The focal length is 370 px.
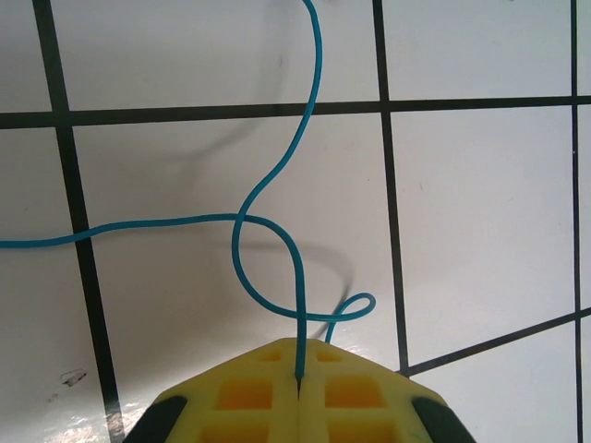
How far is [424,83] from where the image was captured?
0.436 ft

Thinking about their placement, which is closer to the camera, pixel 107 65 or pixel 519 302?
pixel 107 65

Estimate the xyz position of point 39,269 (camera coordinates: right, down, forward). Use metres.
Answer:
(-0.067, 0.012, 0.096)

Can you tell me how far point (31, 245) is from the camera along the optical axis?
95 mm

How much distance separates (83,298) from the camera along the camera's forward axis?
100mm

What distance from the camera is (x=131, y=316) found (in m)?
0.104

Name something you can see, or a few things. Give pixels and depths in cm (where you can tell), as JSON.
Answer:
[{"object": "white tiled tabletop", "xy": [480, 213], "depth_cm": 14.7}, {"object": "thin teal-blue flexible wire", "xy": [317, 65]}]

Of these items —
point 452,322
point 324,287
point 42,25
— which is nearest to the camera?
point 42,25

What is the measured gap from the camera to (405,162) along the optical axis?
13.3 centimetres

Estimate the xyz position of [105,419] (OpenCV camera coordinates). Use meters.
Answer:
(-0.054, 0.056, 0.104)

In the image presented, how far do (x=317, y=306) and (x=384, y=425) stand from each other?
0.218 ft

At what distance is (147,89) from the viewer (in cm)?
10.2

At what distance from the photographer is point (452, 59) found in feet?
0.448

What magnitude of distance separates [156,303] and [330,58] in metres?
0.094

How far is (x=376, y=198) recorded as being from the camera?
129 mm

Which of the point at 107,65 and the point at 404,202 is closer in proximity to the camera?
the point at 107,65

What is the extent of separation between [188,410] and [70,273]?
0.060 m

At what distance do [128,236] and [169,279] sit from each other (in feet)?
0.055
